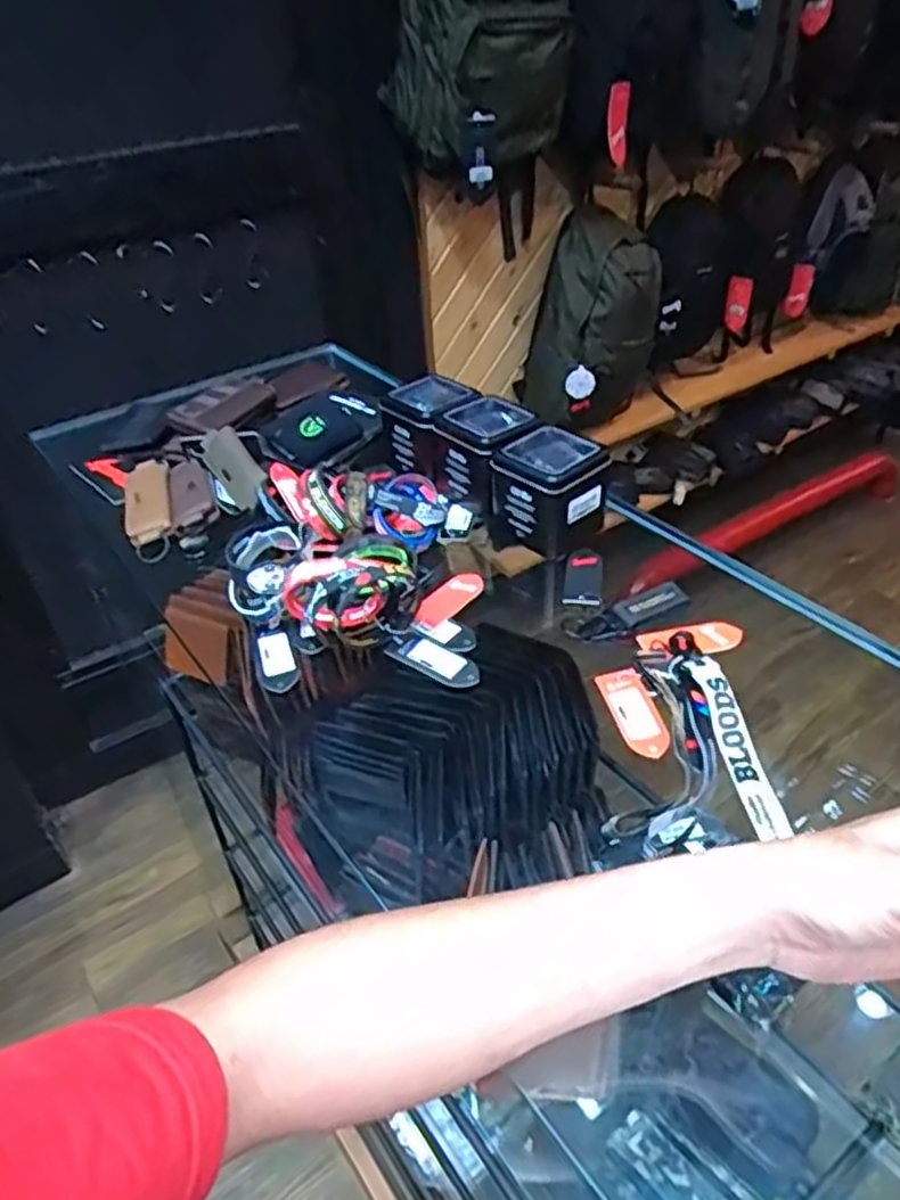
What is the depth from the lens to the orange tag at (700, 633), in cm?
60.4
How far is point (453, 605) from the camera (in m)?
0.645
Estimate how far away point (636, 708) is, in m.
0.547
